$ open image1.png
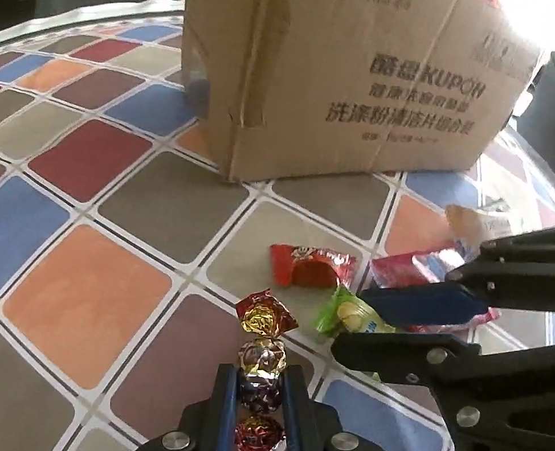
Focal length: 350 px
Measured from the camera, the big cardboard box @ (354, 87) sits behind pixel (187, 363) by 1.6 in.
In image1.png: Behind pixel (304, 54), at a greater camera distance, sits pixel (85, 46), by 7.4 in.
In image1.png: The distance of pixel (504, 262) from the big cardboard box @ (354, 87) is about 4.5 in.
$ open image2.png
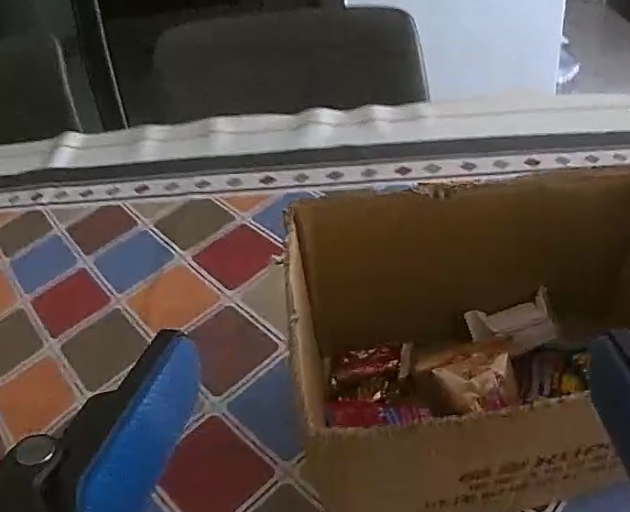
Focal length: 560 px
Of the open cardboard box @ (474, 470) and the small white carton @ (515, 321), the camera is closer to the open cardboard box.
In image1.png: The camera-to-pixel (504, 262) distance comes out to 5.2 in.
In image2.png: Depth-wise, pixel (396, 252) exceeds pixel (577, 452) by 3.6 in.
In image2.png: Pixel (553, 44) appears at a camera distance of 54.6 in.
